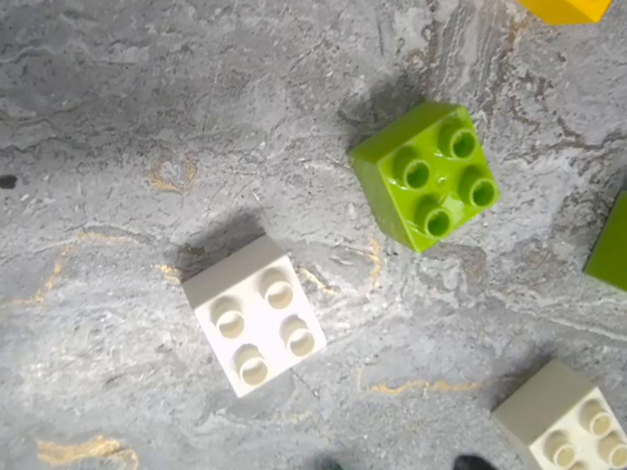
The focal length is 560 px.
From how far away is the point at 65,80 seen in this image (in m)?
0.147

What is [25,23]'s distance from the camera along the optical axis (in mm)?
139

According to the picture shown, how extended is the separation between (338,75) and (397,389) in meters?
0.109

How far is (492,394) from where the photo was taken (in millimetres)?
236

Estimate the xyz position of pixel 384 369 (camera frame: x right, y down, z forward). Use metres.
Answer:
(0.022, 0.044, 0.215)

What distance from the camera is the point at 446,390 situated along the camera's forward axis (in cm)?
22.7

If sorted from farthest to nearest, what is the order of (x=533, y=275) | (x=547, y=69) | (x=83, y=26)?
(x=533, y=275) > (x=547, y=69) > (x=83, y=26)

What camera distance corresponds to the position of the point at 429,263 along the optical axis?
21.1cm

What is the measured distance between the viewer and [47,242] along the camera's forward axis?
157mm

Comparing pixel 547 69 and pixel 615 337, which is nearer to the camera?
pixel 547 69

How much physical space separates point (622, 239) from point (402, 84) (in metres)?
0.097

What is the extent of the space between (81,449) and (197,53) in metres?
0.126

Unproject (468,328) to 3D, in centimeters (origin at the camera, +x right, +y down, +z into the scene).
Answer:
(5.2, 3.0, 22.4)

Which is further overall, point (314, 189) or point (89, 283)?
point (314, 189)

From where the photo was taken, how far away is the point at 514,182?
215 mm

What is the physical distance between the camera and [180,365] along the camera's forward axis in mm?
184

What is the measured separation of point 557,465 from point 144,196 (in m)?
0.166

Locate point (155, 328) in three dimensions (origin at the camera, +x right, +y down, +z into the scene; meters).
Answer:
(-0.052, 0.028, 0.178)

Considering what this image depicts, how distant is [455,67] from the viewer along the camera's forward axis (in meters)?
0.194

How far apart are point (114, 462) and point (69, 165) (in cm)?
9.6

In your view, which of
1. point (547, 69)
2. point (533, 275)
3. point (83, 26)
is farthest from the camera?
point (533, 275)

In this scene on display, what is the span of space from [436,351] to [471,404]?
0.027 meters

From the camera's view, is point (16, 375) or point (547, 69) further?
point (547, 69)
